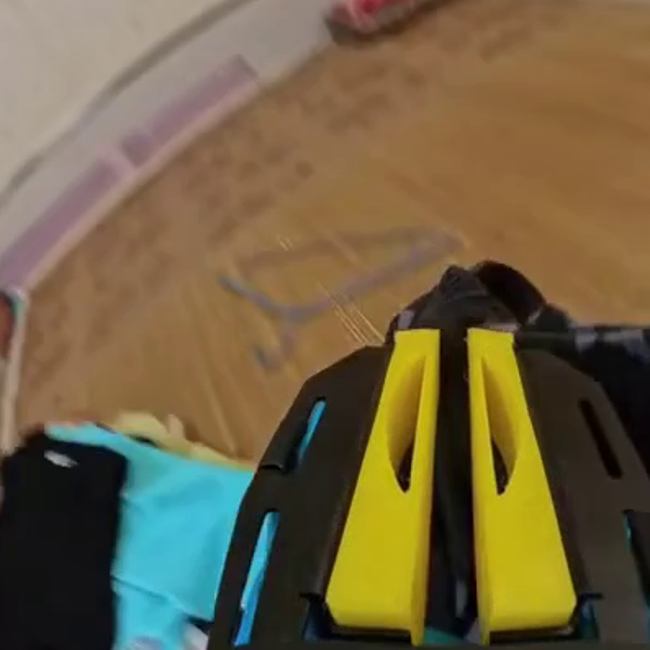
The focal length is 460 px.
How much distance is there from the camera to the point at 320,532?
73 mm

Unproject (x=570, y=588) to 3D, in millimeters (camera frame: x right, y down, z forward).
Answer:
(34, 40, 55)

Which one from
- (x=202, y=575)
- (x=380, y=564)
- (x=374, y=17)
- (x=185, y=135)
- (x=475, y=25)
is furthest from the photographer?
(x=185, y=135)

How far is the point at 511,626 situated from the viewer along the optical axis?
5.5cm

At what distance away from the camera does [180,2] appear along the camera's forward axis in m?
1.378

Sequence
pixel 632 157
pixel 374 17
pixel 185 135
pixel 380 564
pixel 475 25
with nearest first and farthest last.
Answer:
pixel 380 564 < pixel 632 157 < pixel 475 25 < pixel 374 17 < pixel 185 135

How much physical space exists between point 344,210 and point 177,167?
0.920 meters

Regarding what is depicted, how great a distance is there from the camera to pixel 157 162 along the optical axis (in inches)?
64.43

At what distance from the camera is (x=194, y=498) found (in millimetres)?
504

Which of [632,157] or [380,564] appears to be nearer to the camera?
[380,564]

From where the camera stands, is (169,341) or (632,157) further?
(169,341)

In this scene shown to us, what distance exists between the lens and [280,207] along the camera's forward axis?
0.942 m

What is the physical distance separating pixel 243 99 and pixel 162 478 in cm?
151.1

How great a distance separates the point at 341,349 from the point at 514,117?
21.16 inches

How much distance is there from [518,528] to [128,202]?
1.744m

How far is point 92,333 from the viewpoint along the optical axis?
3.582ft

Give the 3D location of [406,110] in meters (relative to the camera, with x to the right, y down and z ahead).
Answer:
(0.160, -0.478, 0.956)

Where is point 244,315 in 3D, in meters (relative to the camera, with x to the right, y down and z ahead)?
(-0.134, -0.016, 0.776)

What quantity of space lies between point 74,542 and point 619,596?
543 mm

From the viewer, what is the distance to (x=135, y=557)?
1.485ft

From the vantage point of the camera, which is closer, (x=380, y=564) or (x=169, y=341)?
(x=380, y=564)

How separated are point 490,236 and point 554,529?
58.8 centimetres

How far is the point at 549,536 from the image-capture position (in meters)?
0.063
